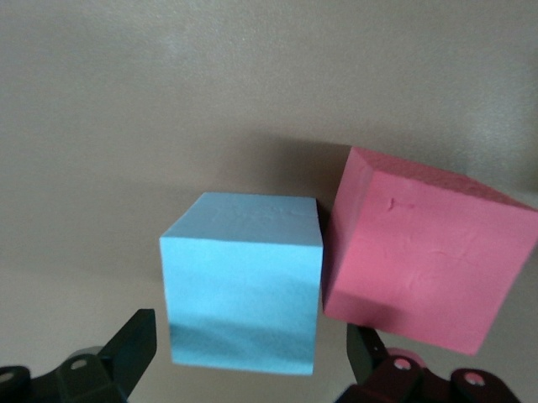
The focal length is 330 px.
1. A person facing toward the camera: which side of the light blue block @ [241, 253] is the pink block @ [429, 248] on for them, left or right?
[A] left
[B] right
A
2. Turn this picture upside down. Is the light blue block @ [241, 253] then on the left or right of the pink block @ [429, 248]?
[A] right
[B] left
A
